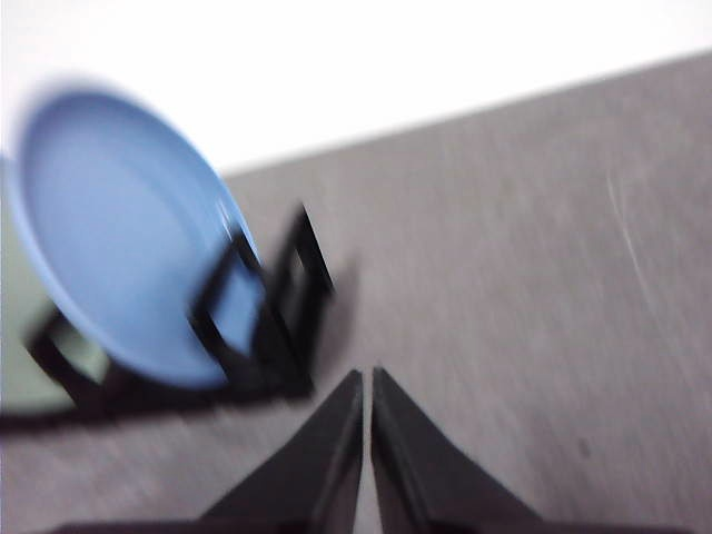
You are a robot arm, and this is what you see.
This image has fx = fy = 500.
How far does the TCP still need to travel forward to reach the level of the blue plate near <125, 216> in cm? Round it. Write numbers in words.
twenty-two centimetres
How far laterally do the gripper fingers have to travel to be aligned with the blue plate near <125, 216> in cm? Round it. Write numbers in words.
sixteen centimetres to the left
